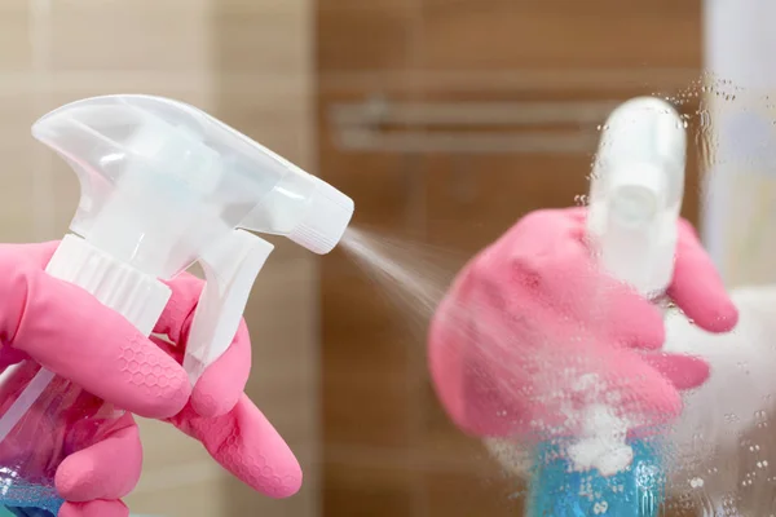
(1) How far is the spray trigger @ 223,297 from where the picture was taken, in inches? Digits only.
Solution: 19.7
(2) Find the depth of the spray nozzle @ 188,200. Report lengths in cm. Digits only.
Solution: 48.8
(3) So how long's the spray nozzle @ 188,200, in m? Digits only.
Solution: 0.096
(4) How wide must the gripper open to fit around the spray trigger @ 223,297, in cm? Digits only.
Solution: 1.4
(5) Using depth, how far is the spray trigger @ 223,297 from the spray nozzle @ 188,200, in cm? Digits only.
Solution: 3.4
